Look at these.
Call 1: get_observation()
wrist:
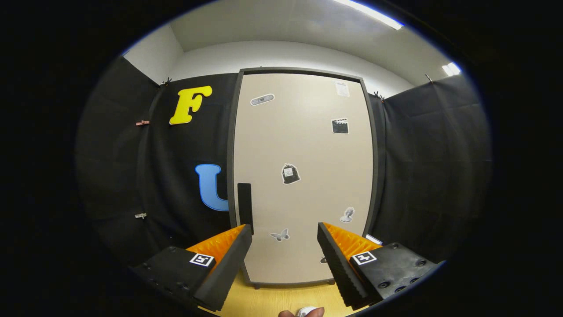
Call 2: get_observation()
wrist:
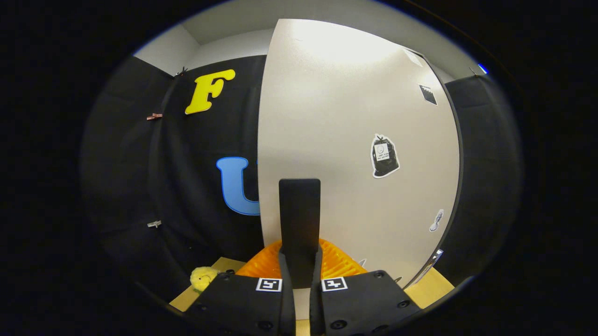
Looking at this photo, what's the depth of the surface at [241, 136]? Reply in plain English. 59.5 cm or so.
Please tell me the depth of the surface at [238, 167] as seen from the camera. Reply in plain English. It's 59.6 cm away.
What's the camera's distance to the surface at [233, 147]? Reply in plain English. Somewhere near 59.7 cm.
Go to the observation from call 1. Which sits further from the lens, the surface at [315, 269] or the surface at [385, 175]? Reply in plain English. That would be the surface at [385, 175].
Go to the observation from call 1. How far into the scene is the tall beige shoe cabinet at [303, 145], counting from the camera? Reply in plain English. It's about 32.0 cm away.
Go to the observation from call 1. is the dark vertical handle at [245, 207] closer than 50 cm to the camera yes
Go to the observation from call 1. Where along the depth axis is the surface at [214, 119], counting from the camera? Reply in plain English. Close to 71.7 cm.
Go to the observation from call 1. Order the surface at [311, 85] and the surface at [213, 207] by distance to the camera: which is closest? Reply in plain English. The surface at [311, 85] is closer.
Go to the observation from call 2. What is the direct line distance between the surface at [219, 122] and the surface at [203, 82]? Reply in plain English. I'd say 34.7 cm.
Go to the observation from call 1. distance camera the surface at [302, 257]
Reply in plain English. The surface at [302, 257] sits about 32.6 cm away.
